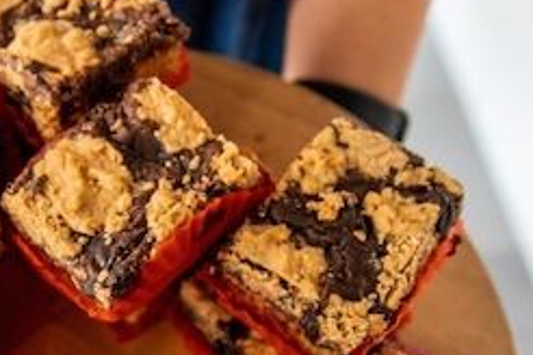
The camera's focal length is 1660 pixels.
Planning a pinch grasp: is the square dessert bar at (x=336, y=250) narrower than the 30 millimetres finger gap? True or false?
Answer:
False
